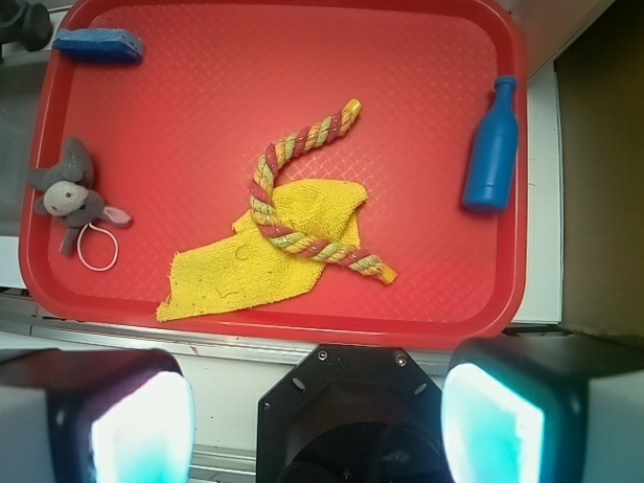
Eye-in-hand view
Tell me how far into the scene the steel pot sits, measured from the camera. I can't answer that: there isn't a steel pot in the photo.
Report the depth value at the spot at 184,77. About 29.2 centimeters
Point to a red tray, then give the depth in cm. 407,179, 28.4 centimeters
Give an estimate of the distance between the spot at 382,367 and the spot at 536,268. About 15.3 centimeters
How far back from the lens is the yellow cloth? About 26.6 centimeters
